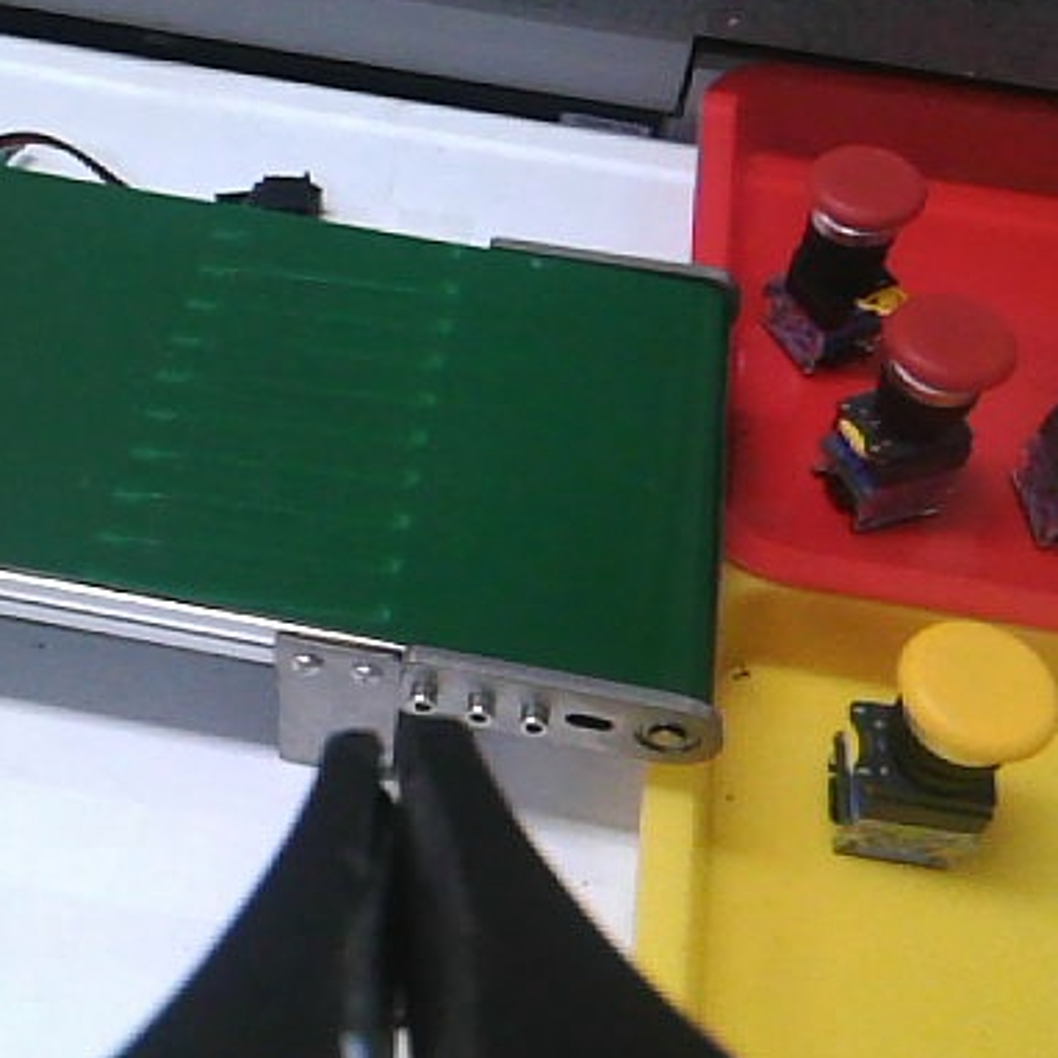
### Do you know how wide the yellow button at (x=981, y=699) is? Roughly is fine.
4 cm

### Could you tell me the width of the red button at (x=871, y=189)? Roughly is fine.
4 cm

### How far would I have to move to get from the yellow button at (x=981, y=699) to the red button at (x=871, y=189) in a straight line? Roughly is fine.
19 cm

